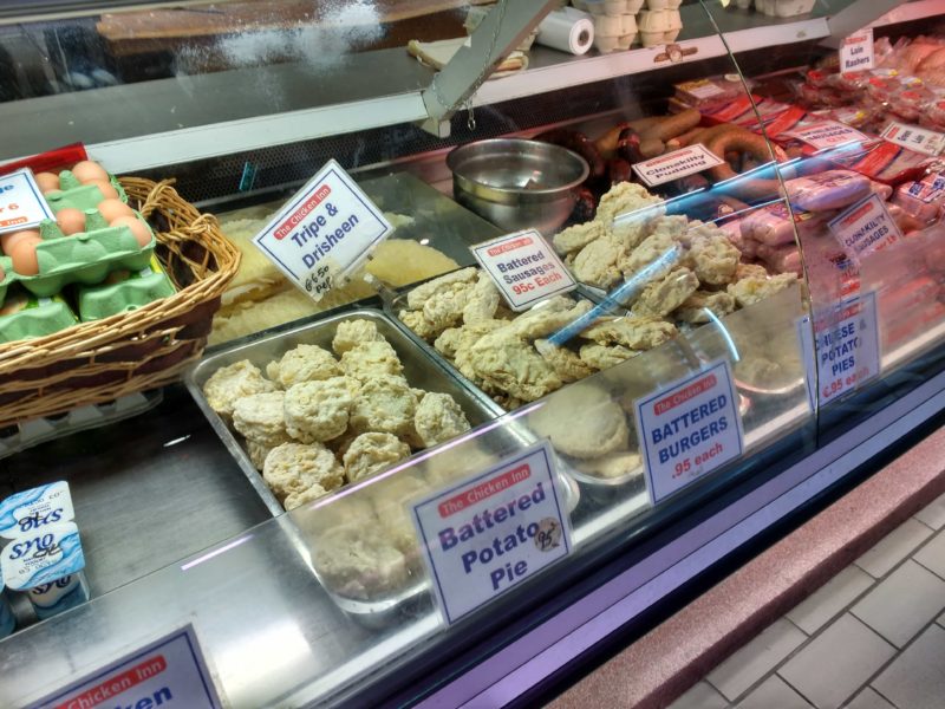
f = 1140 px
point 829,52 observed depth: 183 centimetres.
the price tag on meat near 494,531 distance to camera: 106 centimetres.
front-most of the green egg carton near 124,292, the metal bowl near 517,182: The green egg carton.
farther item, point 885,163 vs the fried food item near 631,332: Point 885,163.
